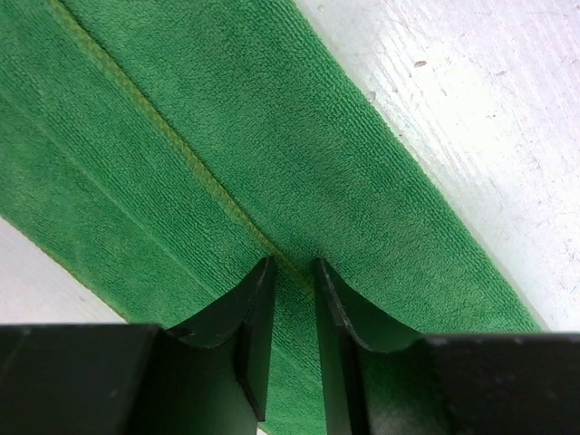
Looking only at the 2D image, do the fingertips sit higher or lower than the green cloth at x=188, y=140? lower
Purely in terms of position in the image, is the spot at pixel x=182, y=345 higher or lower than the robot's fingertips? lower
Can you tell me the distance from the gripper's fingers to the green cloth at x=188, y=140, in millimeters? approx. 65 mm
